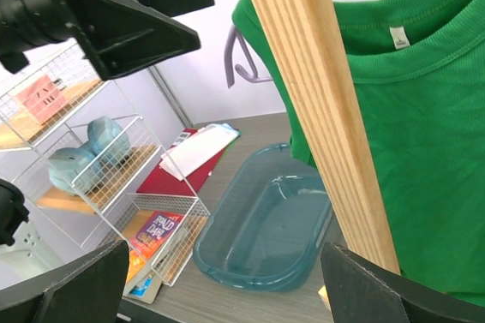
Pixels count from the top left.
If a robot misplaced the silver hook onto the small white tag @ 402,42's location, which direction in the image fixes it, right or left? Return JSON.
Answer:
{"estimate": "left"}
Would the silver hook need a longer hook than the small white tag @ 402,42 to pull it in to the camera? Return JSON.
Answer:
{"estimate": "yes"}
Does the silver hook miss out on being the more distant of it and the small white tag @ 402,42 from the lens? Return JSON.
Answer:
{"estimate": "no"}
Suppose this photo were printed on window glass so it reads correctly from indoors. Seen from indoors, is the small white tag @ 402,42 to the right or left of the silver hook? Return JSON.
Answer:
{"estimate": "right"}
